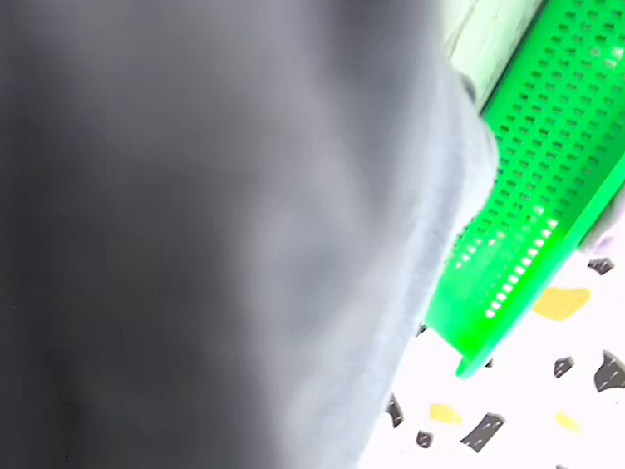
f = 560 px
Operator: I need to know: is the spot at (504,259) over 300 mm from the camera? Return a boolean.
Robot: True
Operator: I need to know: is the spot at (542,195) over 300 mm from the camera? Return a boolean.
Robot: True
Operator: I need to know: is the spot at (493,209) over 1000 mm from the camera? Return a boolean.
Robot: False
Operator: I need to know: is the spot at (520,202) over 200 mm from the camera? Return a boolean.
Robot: True
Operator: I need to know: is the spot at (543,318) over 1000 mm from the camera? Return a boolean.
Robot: False
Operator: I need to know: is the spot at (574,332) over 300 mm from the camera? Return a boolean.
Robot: True
